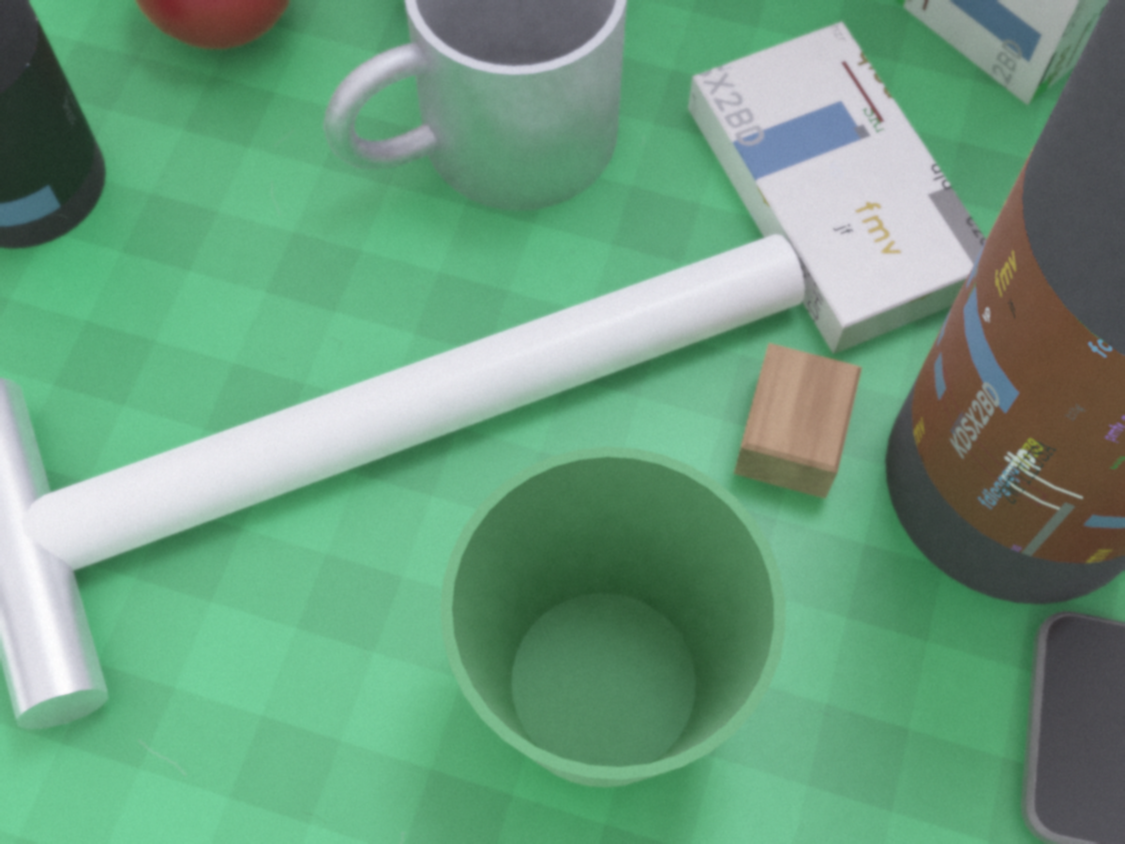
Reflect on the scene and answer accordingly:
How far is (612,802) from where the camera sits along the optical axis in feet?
1.428

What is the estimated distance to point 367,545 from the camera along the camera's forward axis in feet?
1.538

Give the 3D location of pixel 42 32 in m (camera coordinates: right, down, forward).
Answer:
(-0.166, -0.124, 0.464)

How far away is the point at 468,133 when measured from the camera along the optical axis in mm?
487

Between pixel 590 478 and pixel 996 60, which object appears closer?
pixel 590 478

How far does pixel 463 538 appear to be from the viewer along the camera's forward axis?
0.384 metres

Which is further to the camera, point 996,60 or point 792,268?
point 996,60

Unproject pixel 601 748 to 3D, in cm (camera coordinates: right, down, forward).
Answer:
(1.2, 9.8, 43.8)

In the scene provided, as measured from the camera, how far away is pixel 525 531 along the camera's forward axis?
410 mm

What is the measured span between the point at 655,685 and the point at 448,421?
106mm

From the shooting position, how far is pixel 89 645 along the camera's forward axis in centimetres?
43.8

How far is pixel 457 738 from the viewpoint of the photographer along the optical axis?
44.3 centimetres

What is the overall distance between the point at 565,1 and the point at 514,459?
16.6 cm

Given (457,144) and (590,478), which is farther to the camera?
(457,144)

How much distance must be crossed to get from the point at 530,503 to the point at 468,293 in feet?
0.423

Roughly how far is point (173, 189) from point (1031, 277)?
31.5 cm

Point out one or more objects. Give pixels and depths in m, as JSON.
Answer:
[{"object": "mug", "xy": [496, 109], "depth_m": 0.469}, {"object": "box", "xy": [839, 183], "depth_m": 0.504}]

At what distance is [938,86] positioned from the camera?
1.793 ft
